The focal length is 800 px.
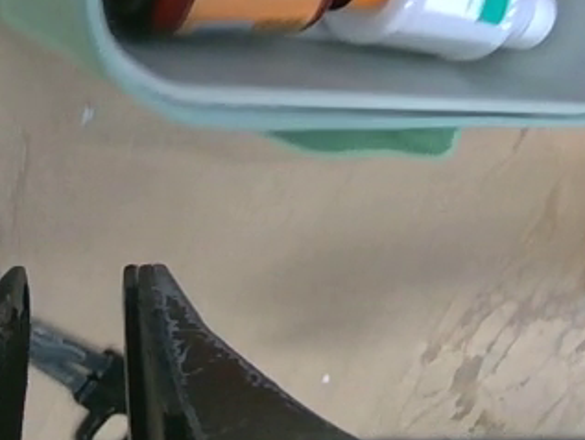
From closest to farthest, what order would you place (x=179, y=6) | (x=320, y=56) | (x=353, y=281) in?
1. (x=179, y=6)
2. (x=320, y=56)
3. (x=353, y=281)

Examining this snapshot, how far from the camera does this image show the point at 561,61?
346mm

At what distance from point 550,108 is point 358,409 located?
219mm

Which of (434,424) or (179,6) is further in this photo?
(434,424)

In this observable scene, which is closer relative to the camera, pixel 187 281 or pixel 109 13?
pixel 109 13

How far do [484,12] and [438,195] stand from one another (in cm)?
13.6

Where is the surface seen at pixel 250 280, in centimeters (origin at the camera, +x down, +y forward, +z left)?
(2.6, 35.9, 2.0)

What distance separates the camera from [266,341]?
0.383 metres

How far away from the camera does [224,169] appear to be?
322 millimetres

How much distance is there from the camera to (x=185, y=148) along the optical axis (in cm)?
30.6

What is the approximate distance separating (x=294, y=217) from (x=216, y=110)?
0.162 meters

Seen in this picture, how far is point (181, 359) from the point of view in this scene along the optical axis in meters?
0.099

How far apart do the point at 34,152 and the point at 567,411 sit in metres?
0.483

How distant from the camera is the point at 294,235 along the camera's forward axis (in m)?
0.366

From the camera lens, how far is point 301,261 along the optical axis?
0.376m

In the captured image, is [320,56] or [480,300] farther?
[480,300]

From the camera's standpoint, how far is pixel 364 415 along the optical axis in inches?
18.17

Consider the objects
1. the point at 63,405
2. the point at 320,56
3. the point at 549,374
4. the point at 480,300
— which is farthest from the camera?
the point at 549,374

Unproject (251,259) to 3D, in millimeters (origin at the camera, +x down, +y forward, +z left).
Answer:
(17, 355, 19)

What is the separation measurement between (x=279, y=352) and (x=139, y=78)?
0.233 m

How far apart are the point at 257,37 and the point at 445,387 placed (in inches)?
11.60

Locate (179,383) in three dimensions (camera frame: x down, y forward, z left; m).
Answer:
(0.019, 0.091, 0.013)

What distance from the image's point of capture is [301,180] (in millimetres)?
354
